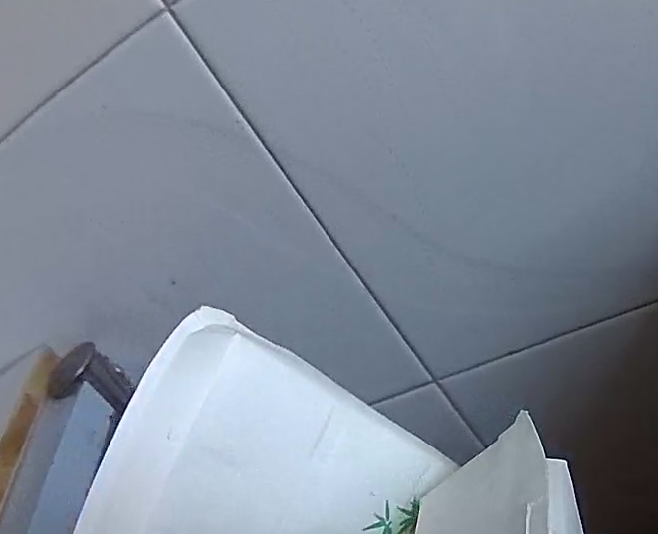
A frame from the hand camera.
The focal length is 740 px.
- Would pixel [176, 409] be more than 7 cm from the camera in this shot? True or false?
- True
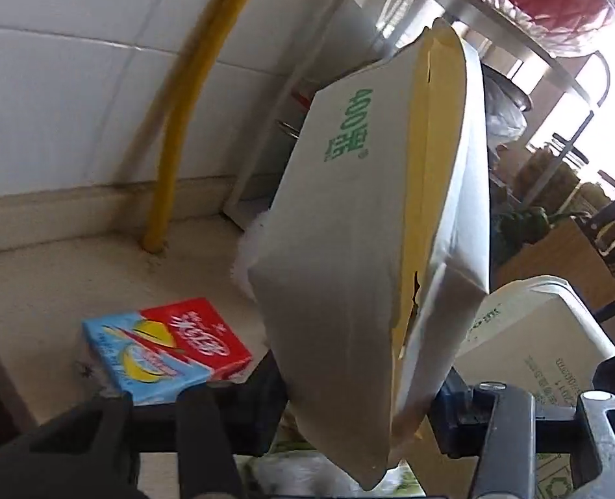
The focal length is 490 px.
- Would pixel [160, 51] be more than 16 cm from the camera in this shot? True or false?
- True
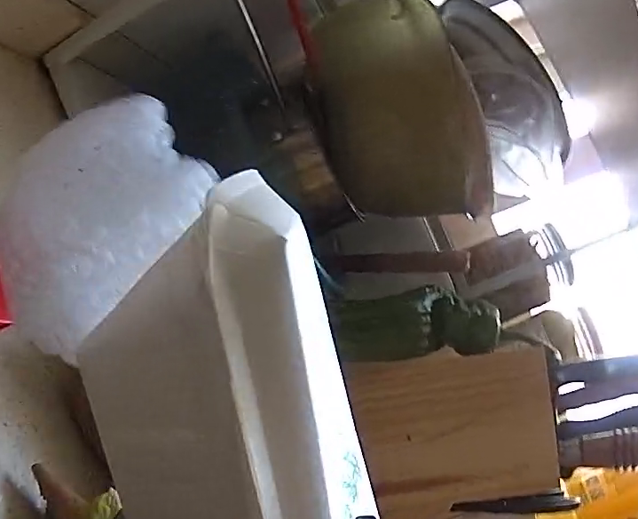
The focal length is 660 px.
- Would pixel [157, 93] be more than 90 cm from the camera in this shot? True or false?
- False
